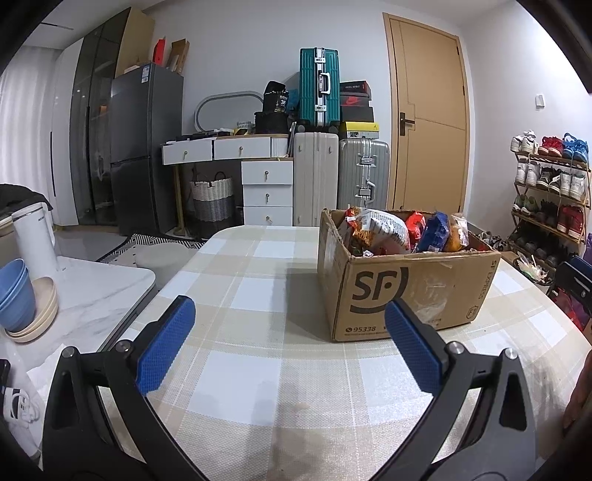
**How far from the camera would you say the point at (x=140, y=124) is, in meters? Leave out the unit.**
1.65

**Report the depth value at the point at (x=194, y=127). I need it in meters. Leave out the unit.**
2.15

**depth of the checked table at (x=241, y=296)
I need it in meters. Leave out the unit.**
0.36

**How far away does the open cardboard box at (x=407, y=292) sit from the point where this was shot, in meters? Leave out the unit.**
0.23

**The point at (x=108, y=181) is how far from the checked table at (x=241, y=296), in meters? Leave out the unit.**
2.68

